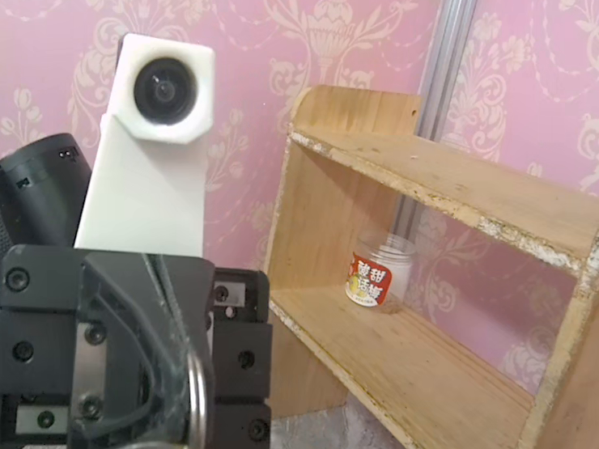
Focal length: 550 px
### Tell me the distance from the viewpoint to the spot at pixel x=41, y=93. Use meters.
Approximately 0.657 meters.

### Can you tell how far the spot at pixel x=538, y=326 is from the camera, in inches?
Around 31.3 inches.

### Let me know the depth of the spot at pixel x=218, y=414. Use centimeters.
Somewhere near 19.3 centimeters.

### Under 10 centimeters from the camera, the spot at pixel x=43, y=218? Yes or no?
No.

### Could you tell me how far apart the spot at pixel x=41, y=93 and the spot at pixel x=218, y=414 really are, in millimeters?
Roughly 598 millimeters.

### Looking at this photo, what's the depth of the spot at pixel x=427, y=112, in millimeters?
942 millimeters, roughly.

